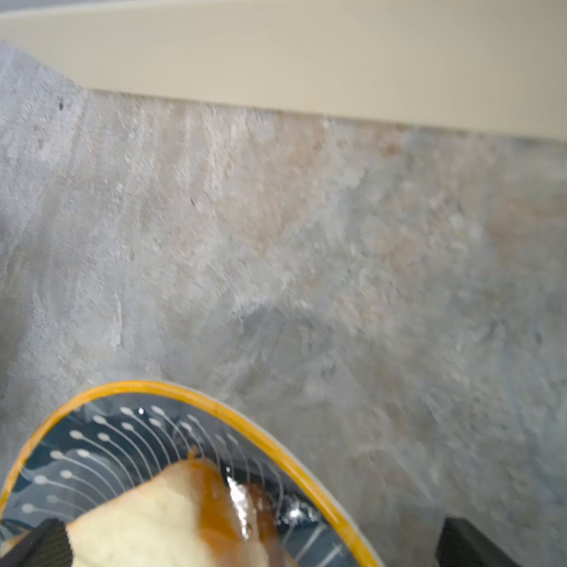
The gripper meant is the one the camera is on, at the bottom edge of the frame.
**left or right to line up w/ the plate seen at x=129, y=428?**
Left

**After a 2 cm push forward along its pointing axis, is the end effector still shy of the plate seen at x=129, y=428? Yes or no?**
Yes

